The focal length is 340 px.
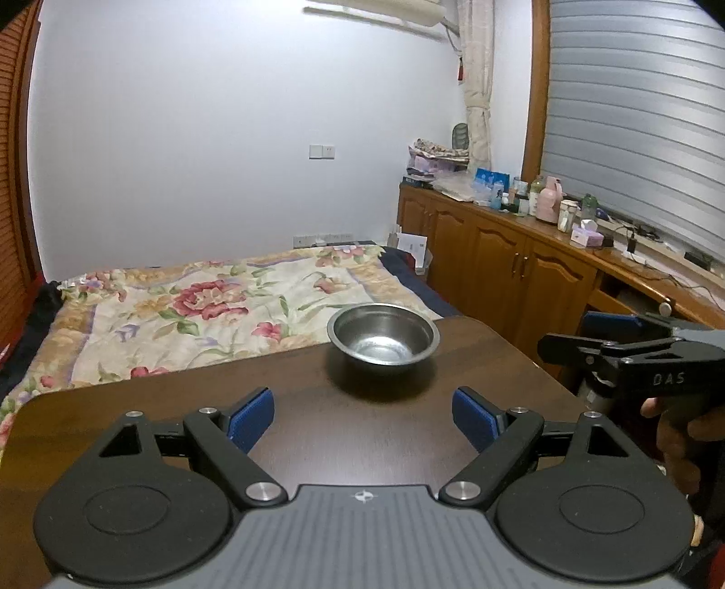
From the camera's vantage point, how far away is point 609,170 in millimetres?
1275

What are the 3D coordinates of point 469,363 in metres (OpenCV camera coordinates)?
(0.130, 0.062, 0.416)

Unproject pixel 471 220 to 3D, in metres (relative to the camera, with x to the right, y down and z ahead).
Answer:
(0.543, -0.493, 1.670)

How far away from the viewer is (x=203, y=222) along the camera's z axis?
5.887 feet

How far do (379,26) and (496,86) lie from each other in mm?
871

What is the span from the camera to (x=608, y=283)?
42.53 inches

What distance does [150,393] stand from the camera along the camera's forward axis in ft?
1.013

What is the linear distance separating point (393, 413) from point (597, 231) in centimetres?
150.2

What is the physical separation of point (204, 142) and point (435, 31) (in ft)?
5.821

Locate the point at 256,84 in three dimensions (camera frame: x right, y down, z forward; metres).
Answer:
(-0.647, -1.336, 1.539)

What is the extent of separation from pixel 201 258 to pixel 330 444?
1.942 metres

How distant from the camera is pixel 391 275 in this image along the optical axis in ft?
4.333

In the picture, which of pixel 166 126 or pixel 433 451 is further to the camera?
pixel 166 126

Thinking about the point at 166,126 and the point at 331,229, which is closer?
the point at 166,126

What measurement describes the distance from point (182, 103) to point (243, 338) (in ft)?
5.000

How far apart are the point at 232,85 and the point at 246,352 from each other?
63.69 inches

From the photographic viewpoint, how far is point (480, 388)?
374mm

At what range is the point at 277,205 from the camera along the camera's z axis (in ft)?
6.445

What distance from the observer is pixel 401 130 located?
80.63 inches

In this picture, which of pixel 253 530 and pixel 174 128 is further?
pixel 174 128

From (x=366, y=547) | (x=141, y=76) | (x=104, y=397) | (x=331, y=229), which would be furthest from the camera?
(x=331, y=229)

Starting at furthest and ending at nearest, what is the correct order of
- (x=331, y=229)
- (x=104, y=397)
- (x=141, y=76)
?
(x=331, y=229) → (x=141, y=76) → (x=104, y=397)

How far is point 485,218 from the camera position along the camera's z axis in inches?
62.14
